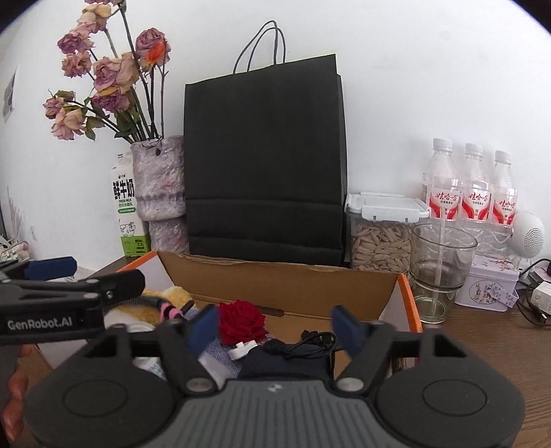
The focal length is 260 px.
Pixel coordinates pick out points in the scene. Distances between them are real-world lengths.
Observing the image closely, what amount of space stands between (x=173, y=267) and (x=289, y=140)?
0.24 meters

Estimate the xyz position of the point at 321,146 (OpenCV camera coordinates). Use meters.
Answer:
(0.056, -0.128, 0.299)

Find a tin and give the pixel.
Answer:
(489, 286)

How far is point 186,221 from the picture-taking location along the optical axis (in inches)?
18.06

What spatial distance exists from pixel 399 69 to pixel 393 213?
0.26 metres

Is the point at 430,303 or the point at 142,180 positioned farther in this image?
the point at 142,180

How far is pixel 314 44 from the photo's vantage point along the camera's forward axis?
1.117 ft

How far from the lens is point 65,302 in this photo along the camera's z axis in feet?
0.28

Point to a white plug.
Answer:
[243, 350]

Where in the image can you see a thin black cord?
[310,343]

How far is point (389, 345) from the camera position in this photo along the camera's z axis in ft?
0.25

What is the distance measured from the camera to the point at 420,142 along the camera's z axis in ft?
1.15

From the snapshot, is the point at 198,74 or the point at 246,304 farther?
the point at 198,74

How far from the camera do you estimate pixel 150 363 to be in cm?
14.6

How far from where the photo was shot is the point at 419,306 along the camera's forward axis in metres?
0.28

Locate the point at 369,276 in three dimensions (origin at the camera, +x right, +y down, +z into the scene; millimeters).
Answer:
(99, 30, 261)

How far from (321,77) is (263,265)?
0.25 m

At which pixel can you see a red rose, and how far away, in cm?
(241, 321), 24.8 cm

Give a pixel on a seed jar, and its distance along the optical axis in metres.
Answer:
[381,238], 0.324 metres

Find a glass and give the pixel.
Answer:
(439, 272)

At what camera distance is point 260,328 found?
255mm

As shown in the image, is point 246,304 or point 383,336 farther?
point 246,304

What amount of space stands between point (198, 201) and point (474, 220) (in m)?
0.45
